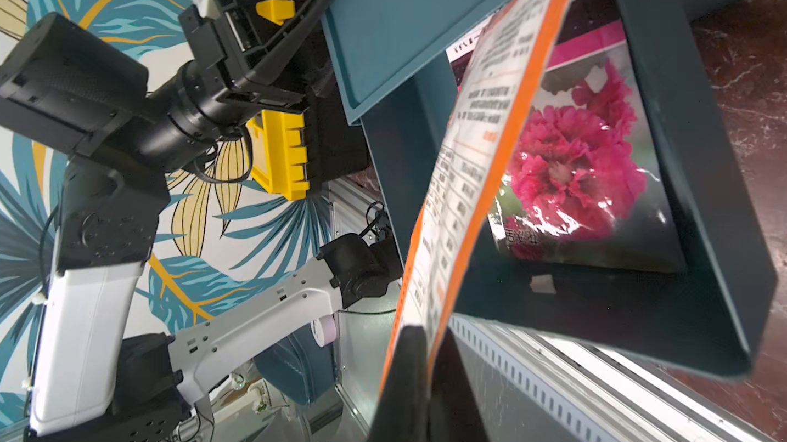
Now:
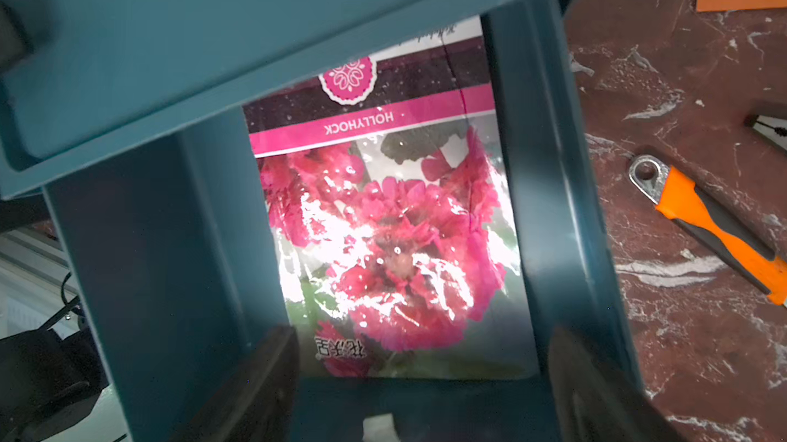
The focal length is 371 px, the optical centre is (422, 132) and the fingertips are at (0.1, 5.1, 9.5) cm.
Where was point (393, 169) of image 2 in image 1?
[551, 99]
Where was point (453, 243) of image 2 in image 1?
[600, 153]
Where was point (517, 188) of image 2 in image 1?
[650, 105]
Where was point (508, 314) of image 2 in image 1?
[651, 214]
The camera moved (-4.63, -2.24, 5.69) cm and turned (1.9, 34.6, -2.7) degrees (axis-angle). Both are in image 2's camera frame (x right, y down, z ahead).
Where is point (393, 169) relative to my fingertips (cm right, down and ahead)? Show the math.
In image 1: (551, 99)
Lens distortion: small
With the camera's turn undone = (551, 99) rotated by (-1.9, -34.6, 2.7) degrees = (321, 113)
Parallax in x = 321 − 393 = -72 px
Pixels from centre = 321 − 422 = -101 px
Depth = (focal length × move right − pixels from centre × move ahead) ÷ parallax = (371 × (-4.63) − (-101) × 5.69) ÷ (-72) = (-1717.73 − (-574.69)) ÷ (-72) = -1143.04 ÷ (-72) = 15.9 cm
Right of the camera ≈ -1.2 cm
Down from the camera ≈ 1.4 cm
Offset = (right, down, depth) − fingertips = (-1.2, 1.4, 15.9) − (0.1, 5.1, 9.5) = (-1.3, -3.7, 6.4) cm
Would the fingertips close on that exact spot? no
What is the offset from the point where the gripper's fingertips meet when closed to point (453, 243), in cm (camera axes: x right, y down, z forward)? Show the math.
In image 1: (600, 153)
Lens distortion: small
With the camera's turn undone = (600, 153) rotated by (-1.9, -34.6, 2.7) degrees = (362, 166)
Parallax in x = 362 − 453 = -91 px
Pixels from centre = 362 − 422 = -60 px
Depth = (focal length × move right − pixels from centre × move ahead) ÷ parallax = (371 × (-4.63) − (-60) × 5.69) ÷ (-91) = (-1717.73 − (-341.4)) ÷ (-91) = -1376.33 ÷ (-91) = 15.1 cm
Right of the camera ≈ 1.3 cm
Down from the camera ≈ 4.2 cm
Offset = (right, down, depth) − fingertips = (1.3, 4.2, 15.1) − (0.1, 5.1, 9.5) = (1.2, -0.9, 5.6) cm
Would the fingertips close on that exact spot? no
